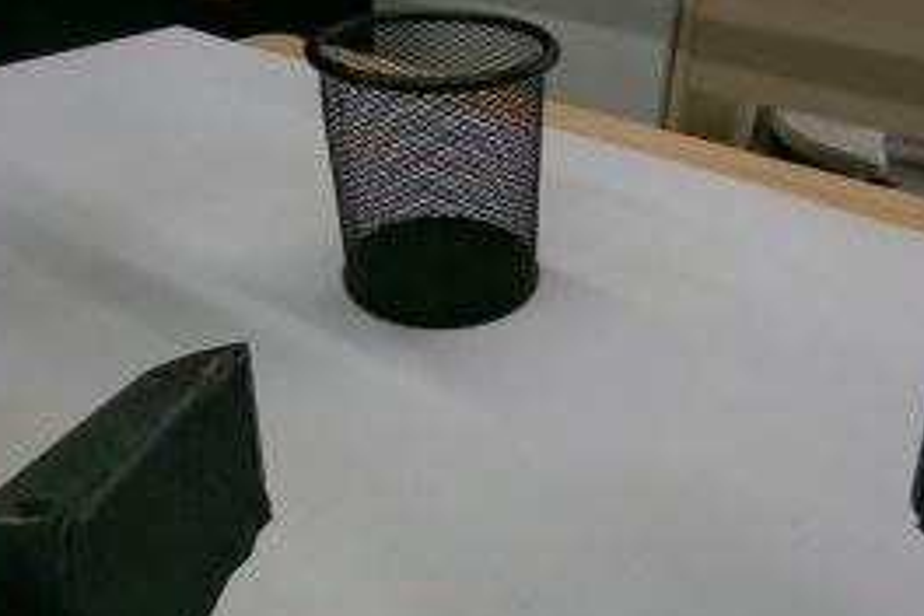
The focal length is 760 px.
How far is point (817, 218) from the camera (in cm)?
38.9
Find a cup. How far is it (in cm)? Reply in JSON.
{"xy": [467, 148], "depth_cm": 25.8}
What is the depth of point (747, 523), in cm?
22.3
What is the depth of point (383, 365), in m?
0.277
